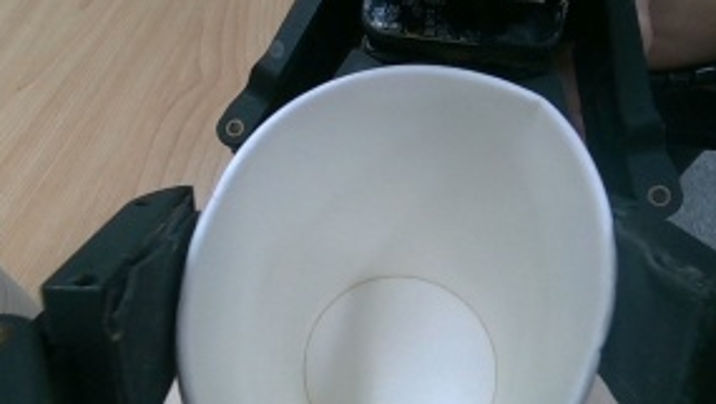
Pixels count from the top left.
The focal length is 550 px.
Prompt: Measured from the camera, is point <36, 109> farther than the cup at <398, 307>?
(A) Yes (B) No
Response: A

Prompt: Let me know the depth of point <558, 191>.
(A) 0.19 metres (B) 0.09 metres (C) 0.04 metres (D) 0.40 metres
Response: B

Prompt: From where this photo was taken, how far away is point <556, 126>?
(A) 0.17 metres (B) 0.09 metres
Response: B

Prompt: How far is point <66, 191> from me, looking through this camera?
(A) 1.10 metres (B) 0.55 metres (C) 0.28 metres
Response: C

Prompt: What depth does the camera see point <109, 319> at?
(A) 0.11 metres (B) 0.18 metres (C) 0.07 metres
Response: C

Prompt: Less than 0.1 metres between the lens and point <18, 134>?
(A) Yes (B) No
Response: B

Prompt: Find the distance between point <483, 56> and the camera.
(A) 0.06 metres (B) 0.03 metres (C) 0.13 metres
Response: C

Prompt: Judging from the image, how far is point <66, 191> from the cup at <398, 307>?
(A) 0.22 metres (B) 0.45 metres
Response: A

